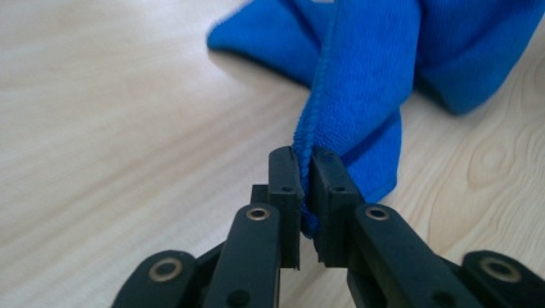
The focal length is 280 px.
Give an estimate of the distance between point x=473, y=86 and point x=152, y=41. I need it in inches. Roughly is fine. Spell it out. Nine inches.
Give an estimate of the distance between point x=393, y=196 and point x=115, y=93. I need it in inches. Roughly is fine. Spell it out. Seven inches.
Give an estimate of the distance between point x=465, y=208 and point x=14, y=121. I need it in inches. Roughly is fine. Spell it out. Ten inches.
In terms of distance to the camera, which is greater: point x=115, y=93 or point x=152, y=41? Point x=152, y=41.
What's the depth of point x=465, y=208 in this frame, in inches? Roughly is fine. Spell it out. Six inches.
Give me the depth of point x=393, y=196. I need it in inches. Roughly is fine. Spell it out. Six inches.
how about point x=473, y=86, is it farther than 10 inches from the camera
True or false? False.
